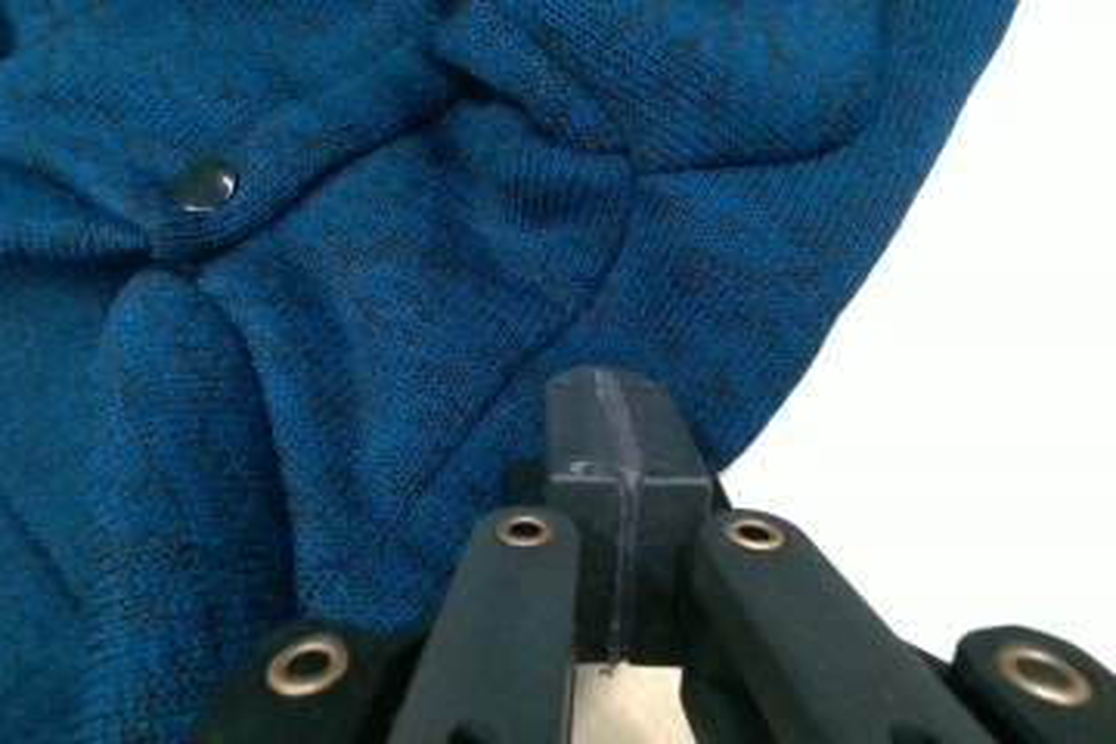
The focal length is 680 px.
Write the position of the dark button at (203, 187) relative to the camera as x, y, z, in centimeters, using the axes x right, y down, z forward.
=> (-5.9, -3.3, 12.1)
